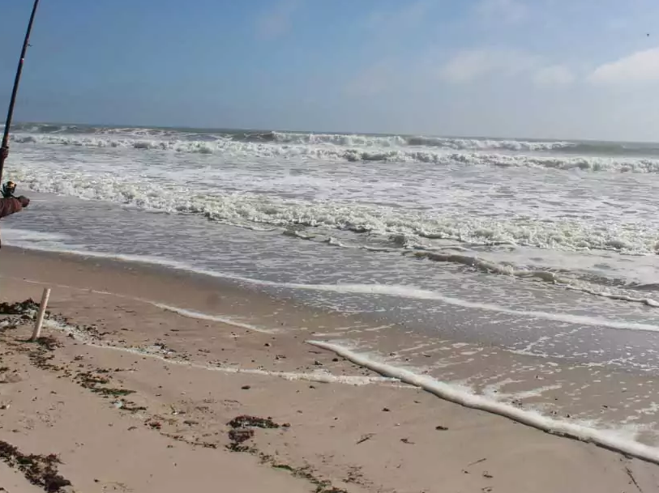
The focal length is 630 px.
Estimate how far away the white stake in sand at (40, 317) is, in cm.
462.9
